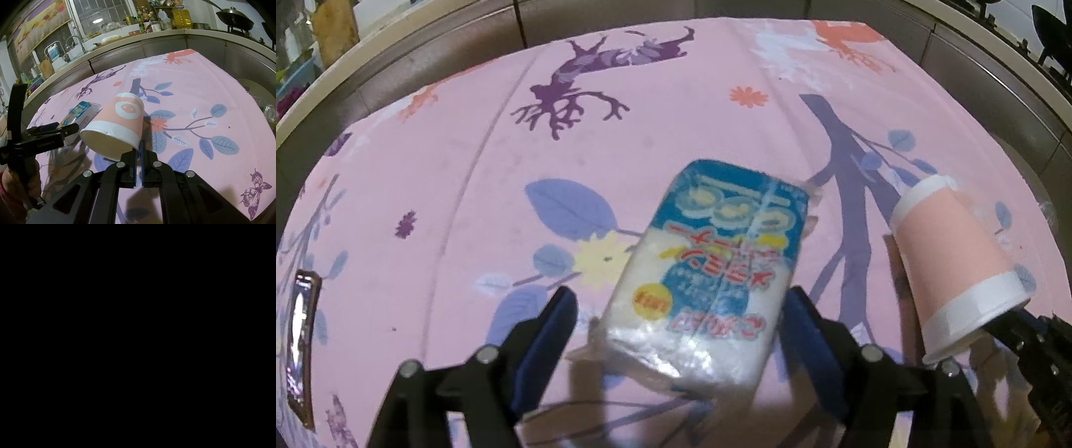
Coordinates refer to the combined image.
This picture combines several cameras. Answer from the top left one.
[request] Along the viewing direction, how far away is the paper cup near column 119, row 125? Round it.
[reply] About 0.11 meters
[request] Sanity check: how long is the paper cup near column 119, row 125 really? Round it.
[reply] About 0.10 meters
